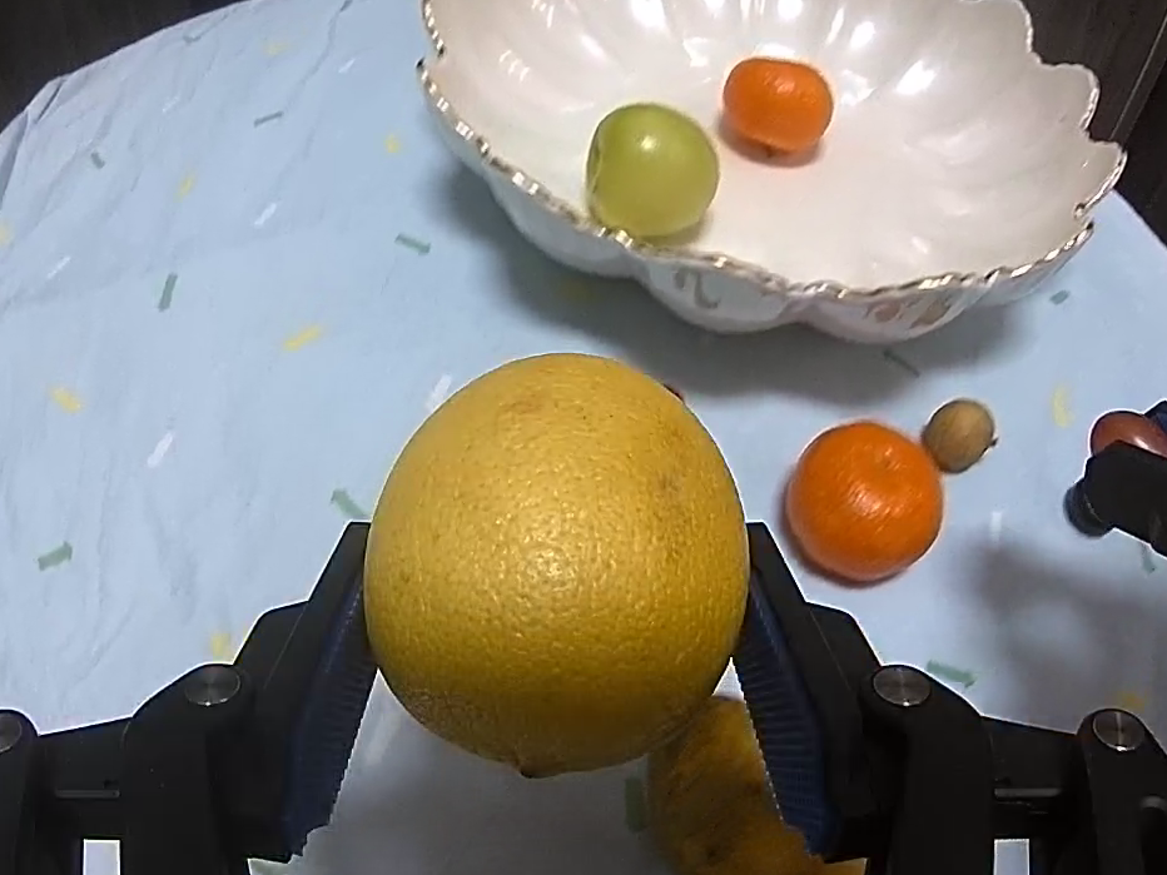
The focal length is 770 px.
Does `assert z(the big yellow citrus fruit seen at column 552, row 578) <= z(the green apple seen at column 650, row 167)` pass, with z the distance along the camera's optical axis? yes
In photo terms, if a rope tied to the small orange seen at column 865, row 500 is pulled leftwards, does the small orange seen at column 865, row 500 move away from the centre or toward the centre? toward the centre
If you index the photo as a matrix with rows counted from the top, does the big yellow citrus fruit seen at column 552, row 578 sit in a later row than the green apple seen at column 650, row 167? yes
Which direction, left or right as seen in the image, should the small orange seen at column 865, row 500 be nudged to get it farther from the green apple seen at column 650, row 167? right
